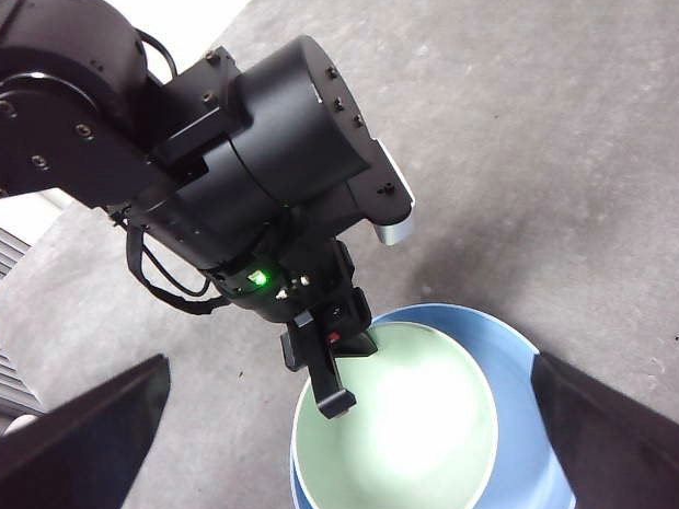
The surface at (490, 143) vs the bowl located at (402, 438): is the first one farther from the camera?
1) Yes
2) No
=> 1
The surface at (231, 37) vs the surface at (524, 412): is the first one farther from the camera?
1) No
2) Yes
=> 2
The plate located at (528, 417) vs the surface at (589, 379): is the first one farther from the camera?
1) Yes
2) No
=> 1
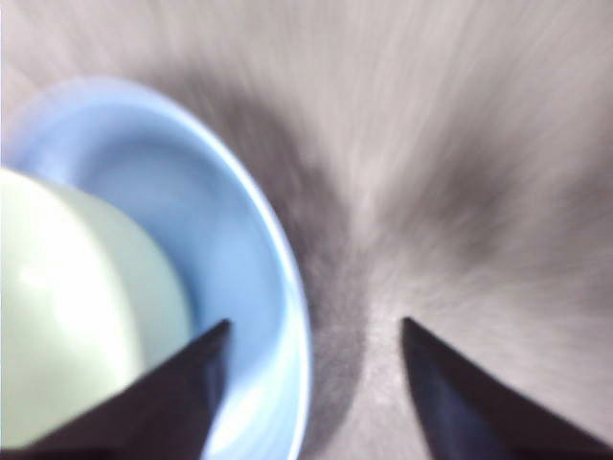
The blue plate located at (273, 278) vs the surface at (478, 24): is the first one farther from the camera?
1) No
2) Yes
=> 2
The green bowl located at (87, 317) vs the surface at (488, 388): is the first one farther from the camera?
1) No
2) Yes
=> 2
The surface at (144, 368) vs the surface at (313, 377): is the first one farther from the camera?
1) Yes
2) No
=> 2
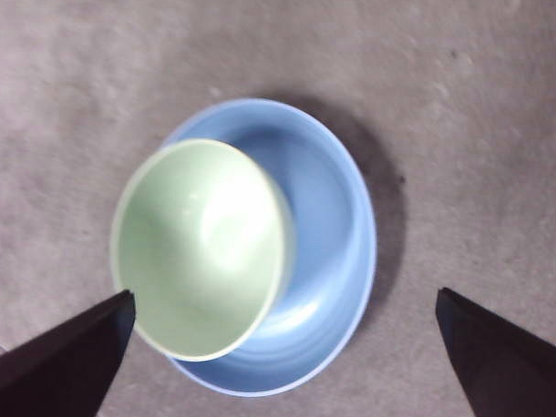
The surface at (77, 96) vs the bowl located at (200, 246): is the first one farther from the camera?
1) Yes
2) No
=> 1
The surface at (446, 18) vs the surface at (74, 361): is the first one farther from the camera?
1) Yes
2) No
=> 1
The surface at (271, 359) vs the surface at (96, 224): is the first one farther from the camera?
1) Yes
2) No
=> 2
